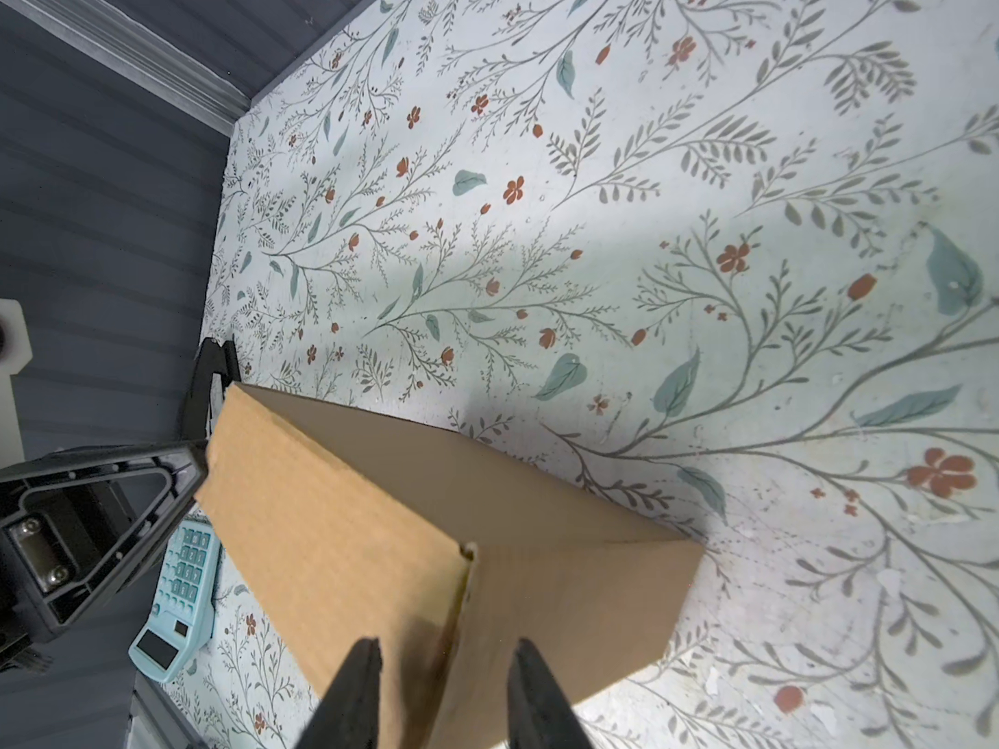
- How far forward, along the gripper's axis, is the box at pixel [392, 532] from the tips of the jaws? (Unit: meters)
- 0.022 meters
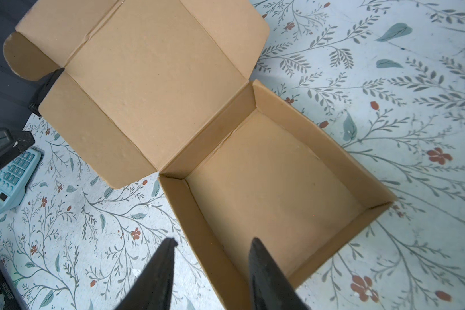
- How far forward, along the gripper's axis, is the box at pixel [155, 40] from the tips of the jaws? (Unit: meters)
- 0.169 meters
